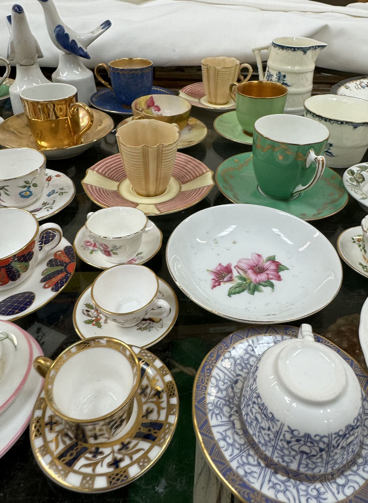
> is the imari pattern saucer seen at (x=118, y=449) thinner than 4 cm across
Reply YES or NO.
NO
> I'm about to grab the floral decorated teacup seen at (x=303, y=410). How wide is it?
8.3 cm
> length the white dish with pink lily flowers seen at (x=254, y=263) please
14.6 cm
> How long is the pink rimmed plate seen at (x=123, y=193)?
12.8 cm
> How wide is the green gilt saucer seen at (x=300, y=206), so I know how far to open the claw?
13.1 cm
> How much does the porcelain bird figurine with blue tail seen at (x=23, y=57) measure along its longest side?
12.0 cm
